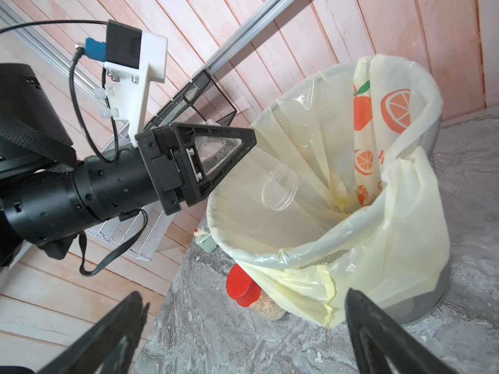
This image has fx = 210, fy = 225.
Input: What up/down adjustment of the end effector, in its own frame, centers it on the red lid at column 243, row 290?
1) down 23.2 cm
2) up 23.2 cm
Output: 1
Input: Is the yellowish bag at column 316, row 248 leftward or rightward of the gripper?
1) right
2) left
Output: 1
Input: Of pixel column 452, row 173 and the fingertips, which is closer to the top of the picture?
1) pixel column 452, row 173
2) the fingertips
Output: 1
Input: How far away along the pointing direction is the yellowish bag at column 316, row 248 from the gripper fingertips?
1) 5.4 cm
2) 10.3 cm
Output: 1
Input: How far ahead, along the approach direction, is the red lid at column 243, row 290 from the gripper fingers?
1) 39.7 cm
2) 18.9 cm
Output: 2
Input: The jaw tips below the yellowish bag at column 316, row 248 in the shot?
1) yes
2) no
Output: 1
